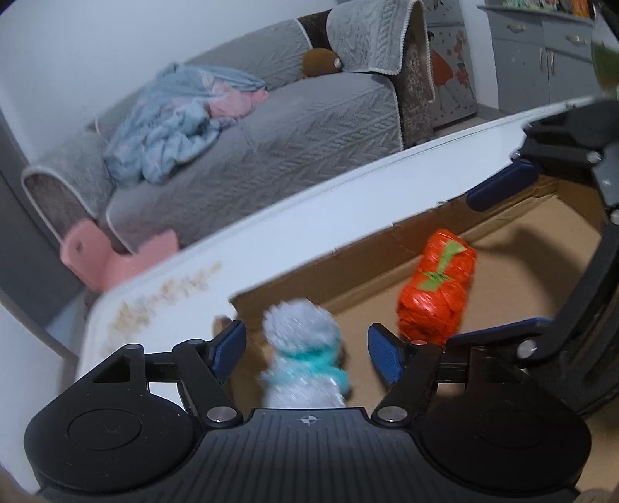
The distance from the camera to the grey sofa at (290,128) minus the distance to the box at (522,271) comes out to 27.1 inches.
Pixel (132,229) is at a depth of 33.5 inches.
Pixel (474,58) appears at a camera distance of 41.5 inches.
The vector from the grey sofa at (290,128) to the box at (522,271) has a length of 33.4 inches.
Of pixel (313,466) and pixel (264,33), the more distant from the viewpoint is pixel (264,33).
